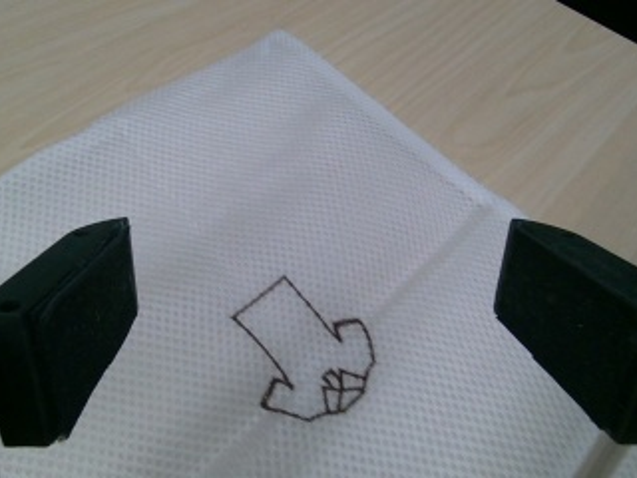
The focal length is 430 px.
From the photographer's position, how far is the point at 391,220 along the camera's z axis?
0.249 meters

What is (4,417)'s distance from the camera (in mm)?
63

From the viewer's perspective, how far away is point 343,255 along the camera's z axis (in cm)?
23.3

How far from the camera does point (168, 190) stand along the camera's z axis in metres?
0.239

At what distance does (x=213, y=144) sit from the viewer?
259 millimetres

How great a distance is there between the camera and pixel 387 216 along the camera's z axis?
250mm

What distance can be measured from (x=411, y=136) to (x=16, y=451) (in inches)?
10.47

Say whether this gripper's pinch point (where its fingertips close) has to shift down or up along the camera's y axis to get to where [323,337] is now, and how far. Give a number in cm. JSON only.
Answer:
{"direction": "down", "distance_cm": 4.6}

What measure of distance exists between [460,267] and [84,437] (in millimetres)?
199

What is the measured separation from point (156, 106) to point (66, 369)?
9.25 inches

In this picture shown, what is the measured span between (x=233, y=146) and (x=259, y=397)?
0.482 feet

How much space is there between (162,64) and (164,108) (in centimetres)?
4.2

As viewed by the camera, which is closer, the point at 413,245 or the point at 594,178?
the point at 413,245

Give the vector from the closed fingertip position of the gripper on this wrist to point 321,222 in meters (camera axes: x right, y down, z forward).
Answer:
(-0.001, -0.011, 0.130)

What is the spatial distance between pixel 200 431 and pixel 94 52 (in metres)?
0.257

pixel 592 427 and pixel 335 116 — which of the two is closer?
pixel 592 427

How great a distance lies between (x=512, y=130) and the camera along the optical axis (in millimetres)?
302

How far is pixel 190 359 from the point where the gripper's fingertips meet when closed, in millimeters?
117

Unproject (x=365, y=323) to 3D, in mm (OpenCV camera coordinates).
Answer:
(23, 42, 216)

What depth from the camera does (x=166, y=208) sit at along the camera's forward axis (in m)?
0.233

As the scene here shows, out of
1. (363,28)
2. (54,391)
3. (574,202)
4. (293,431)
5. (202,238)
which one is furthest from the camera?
(363,28)

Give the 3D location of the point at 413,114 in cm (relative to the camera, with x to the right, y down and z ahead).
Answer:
(6.3, -8.4, 29.5)

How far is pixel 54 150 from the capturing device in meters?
0.241

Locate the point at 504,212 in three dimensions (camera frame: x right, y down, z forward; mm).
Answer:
(109, -16, 263)

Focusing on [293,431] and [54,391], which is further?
[293,431]

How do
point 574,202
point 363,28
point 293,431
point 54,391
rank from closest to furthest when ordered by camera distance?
point 54,391
point 293,431
point 574,202
point 363,28

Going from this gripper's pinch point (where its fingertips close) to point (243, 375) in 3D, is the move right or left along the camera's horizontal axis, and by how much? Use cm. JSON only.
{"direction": "left", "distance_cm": 3.6}
